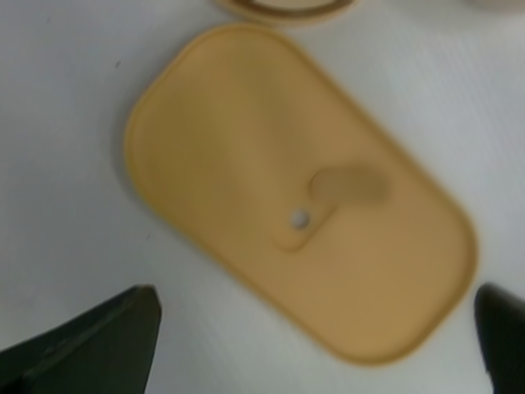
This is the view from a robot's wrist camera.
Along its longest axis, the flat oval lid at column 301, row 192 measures 189 millimetres.
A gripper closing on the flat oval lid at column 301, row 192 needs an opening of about 103 millimetres.
